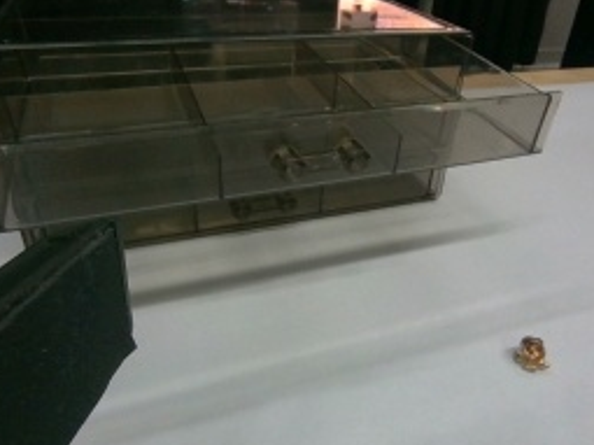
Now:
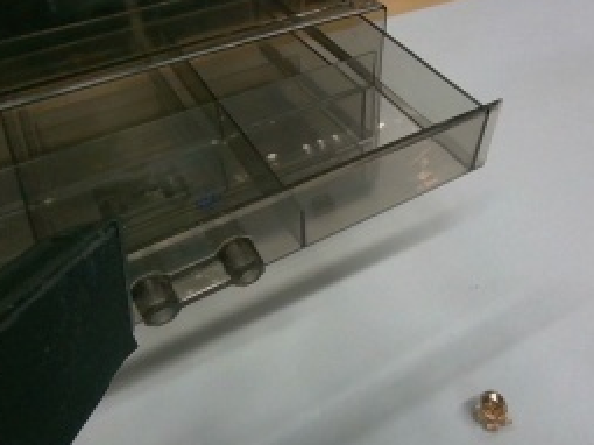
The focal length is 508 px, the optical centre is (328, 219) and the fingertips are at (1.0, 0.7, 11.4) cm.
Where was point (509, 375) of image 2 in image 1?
[550, 336]
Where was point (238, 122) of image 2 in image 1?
[347, 80]
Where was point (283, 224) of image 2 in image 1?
[382, 140]
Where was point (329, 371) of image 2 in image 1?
[390, 309]
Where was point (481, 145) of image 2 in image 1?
[539, 134]
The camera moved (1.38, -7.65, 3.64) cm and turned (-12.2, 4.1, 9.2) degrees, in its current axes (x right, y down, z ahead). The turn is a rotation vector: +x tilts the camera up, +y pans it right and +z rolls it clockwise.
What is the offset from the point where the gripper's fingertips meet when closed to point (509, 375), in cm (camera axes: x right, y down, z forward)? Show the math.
In image 1: (550, 336)
Lens distortion: small
Without the rotation = (550, 336) rotated by (12.2, -4.1, -9.2) degrees = (511, 192)
Shift in y = 192 − 375 = -183 px
Pixels from centre = 192 − 219 = -27 px
Depth = (focal length × move down − pixels from centre × move ahead) ÷ shift = (508 × (-7.65) − (-27) × 3.64) ÷ (-183) = (-3886.2 − (-98.28)) ÷ (-183) = -3787.92 ÷ (-183) = 20.7 cm
Right of the camera = (x − centre x) × depth ÷ focal length = (509 − 328) × 20.7 ÷ 508 = 7.4 cm
Down from the camera = (y − centre y) × depth ÷ focal length = (375 − 219) × 20.7 ÷ 508 = 6.4 cm
Offset = (right, down, depth) − fingertips = (7.4, 6.4, 20.7) − (1.0, 0.7, 11.4) = (6.4, 5.7, 9.3) cm
Between the fingers? no
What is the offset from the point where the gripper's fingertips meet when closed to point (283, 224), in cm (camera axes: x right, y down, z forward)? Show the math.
In image 1: (382, 140)
Lens distortion: small
Without the rotation = (382, 140) rotated by (12.2, -4.1, -9.2) degrees = (325, 19)
Shift in y = 19 − 224 = -205 px
Pixels from centre = 19 − 219 = -200 px
Depth = (focal length × move down − pixels from centre × move ahead) ÷ shift = (508 × (-7.65) − (-200) × 3.64) ÷ (-205) = (-3886.2 − (-728)) ÷ (-205) = -3158.2 ÷ (-205) = 15.4 cm
Right of the camera = (x − centre x) × depth ÷ focal length = (283 − 328) × 15.4 ÷ 508 = -1.4 cm
Down from the camera = (y − centre y) × depth ÷ focal length = (224 − 219) × 15.4 ÷ 508 = 0.2 cm
Offset = (right, down, depth) − fingertips = (-1.4, 0.2, 15.4) − (1.0, 0.7, 11.4) = (-2.4, -0.5, 4.0) cm
Between the fingers? no
